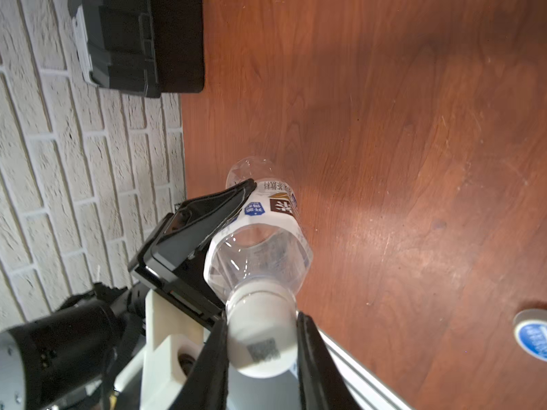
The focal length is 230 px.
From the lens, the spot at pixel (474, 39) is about 17.6 cm away.
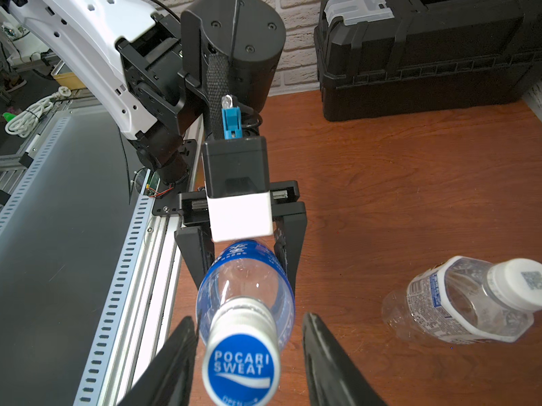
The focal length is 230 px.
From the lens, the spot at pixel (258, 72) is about 15.2 cm away.
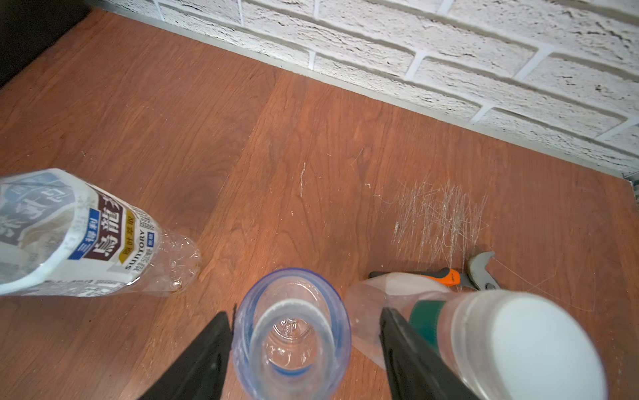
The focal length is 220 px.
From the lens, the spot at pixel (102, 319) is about 24.6 cm away.
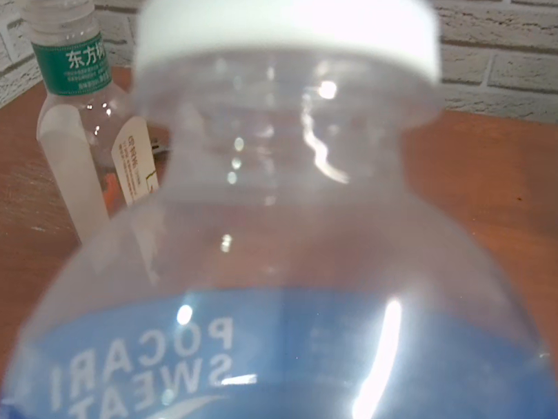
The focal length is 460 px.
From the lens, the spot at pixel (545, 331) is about 34.2 cm away.
